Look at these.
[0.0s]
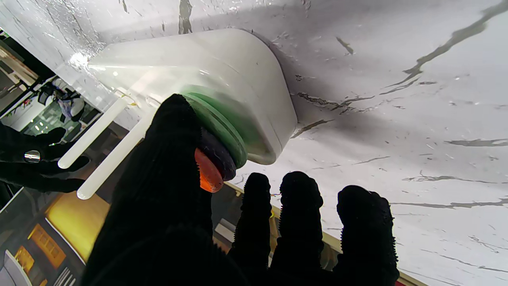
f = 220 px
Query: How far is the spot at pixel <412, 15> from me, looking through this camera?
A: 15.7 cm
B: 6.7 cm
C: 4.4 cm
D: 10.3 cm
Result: B
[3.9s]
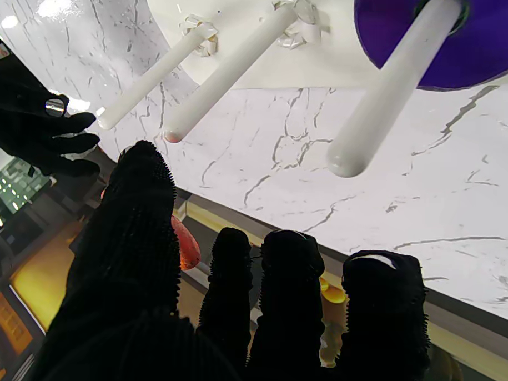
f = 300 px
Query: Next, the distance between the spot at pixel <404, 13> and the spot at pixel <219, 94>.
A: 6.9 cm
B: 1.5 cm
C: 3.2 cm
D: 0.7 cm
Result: A
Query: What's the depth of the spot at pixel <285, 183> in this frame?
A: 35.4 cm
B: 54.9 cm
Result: A
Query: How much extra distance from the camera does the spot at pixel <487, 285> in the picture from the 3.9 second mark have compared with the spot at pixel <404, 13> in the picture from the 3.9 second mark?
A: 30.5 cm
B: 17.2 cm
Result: B
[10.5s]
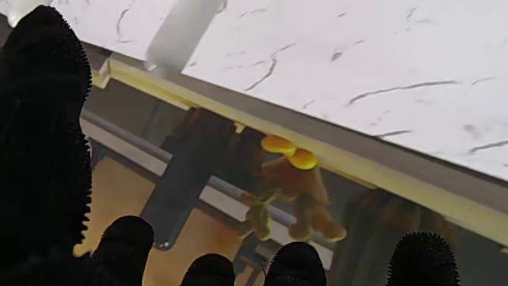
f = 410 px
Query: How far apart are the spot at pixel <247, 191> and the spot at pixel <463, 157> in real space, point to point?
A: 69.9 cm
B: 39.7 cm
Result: B
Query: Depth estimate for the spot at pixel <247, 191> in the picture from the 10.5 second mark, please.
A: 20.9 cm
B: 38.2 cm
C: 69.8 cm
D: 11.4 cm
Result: C
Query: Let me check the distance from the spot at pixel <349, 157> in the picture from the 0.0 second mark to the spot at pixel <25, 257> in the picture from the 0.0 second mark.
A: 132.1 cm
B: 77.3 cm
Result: A
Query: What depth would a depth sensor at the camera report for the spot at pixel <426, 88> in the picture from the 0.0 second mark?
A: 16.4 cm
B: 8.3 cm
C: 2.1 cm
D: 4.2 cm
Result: B
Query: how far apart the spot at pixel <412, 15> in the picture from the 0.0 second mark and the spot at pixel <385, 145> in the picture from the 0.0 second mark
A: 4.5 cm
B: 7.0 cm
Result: B
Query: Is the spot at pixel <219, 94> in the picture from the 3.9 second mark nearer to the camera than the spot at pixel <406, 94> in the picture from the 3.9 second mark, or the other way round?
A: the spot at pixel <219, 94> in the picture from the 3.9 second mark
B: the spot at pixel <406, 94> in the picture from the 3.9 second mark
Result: B
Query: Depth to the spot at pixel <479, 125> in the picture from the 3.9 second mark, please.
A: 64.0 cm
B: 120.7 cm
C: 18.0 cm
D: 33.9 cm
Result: C
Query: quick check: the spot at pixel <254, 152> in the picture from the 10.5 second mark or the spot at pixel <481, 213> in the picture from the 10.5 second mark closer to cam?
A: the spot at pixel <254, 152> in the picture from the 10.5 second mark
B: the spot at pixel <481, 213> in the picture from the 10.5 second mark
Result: B
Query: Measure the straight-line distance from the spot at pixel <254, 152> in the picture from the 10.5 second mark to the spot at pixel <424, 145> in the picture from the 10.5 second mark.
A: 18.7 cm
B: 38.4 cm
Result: B
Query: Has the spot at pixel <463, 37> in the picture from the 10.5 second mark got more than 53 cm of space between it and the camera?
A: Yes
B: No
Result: B
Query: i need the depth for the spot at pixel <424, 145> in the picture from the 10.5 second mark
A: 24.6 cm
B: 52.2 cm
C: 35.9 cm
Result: C
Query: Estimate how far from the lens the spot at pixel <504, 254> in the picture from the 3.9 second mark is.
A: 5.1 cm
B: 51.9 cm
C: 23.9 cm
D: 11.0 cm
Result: C
